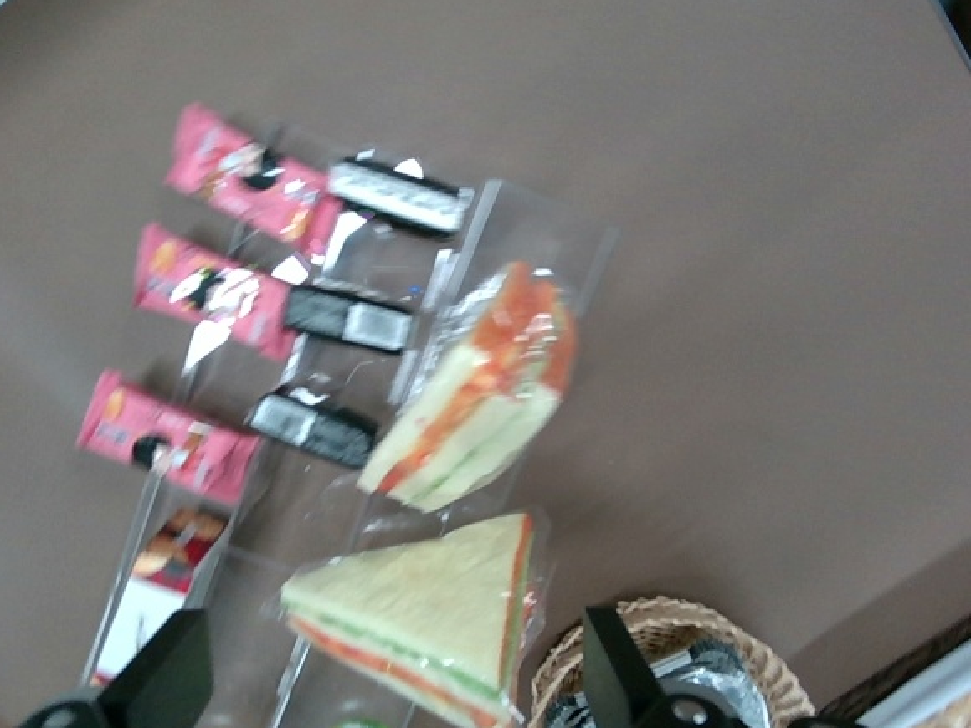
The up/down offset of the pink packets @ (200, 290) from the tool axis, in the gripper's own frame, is 8.6 cm up.
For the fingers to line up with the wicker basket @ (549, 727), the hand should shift 9.2 cm right.
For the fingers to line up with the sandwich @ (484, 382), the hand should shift 2.6 cm right.
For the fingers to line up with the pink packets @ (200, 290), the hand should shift 15.7 cm left.
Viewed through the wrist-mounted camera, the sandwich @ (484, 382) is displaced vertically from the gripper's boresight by 4.3 cm up.
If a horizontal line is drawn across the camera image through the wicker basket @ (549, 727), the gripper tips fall above it.
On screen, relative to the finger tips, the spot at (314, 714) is lower.
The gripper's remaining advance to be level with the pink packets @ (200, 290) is 29.6 cm.
